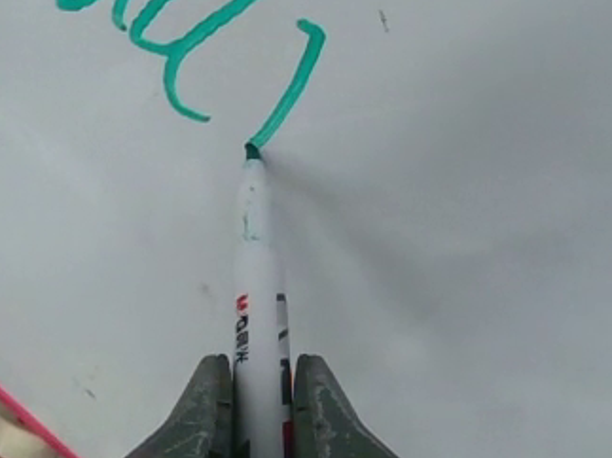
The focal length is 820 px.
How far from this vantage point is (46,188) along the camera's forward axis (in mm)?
222

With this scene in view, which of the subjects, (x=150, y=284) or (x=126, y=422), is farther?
(x=126, y=422)

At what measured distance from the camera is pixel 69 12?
0.183 m

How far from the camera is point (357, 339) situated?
20.6 cm

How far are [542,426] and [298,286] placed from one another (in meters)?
0.068

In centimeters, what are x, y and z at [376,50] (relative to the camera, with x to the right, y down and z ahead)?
(1.3, -3.4, 15.6)

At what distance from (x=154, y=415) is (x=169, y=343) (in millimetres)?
39

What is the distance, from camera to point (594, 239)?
6.31 inches

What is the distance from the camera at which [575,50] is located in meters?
0.140

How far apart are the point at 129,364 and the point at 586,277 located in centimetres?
14.4

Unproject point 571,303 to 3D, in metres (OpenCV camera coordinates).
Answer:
(0.055, 0.016, 0.172)

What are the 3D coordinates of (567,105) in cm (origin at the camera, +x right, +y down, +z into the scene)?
(4.6, -2.2, 14.6)

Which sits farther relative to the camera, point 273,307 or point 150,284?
point 150,284

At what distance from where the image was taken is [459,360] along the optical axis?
0.195 m

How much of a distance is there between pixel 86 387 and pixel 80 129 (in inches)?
4.10

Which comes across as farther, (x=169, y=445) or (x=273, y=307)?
(x=273, y=307)

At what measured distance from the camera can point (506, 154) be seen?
0.516 ft

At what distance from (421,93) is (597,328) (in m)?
0.063

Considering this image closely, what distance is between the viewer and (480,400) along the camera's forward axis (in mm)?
200

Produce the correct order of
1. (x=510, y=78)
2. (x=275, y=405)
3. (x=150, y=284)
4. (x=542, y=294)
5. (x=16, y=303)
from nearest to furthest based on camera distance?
(x=275, y=405) → (x=510, y=78) → (x=542, y=294) → (x=150, y=284) → (x=16, y=303)

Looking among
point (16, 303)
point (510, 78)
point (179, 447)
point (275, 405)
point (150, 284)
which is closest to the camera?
point (179, 447)

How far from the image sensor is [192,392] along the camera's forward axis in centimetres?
11.5

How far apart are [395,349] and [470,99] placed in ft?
0.238
